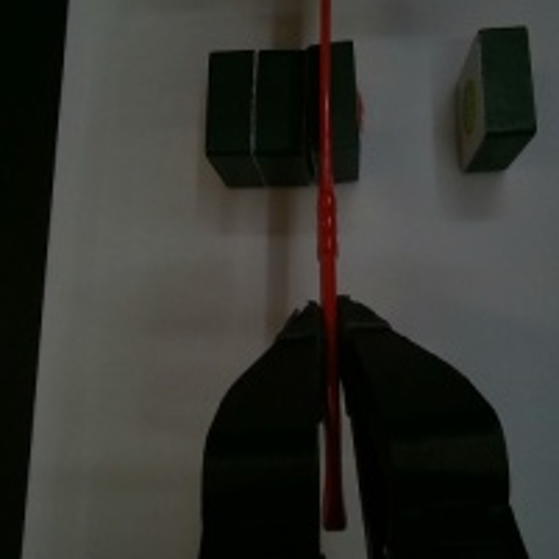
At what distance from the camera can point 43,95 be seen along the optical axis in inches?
8.15

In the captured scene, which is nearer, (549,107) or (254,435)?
(254,435)

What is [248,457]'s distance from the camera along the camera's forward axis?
7.3 cm

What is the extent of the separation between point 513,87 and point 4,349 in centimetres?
22.2

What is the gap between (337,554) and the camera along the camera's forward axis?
0.171m

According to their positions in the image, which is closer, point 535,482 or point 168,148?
point 535,482

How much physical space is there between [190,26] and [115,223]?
0.250 ft

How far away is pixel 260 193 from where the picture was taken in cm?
18.9

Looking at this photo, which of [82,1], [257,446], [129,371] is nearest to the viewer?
[257,446]

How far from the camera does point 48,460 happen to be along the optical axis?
19.0 cm

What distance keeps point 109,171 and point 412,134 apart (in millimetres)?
135

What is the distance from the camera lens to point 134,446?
0.608ft

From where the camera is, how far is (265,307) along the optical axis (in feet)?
0.602

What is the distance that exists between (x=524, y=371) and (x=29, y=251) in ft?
0.701

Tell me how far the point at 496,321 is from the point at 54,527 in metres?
0.191

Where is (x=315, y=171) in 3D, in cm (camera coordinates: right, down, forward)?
(1.5, -3.4, 17.9)

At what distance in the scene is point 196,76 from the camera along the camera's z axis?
7.81 inches

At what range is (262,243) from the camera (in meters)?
0.186

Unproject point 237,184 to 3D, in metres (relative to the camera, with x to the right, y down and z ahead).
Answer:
(-0.017, -0.030, 0.185)

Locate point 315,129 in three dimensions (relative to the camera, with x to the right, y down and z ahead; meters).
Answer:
(0.014, -0.042, 0.160)

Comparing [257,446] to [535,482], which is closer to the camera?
[257,446]

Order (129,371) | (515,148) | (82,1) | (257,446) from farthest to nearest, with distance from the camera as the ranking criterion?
(82,1)
(129,371)
(515,148)
(257,446)

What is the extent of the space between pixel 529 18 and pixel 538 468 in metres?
0.143
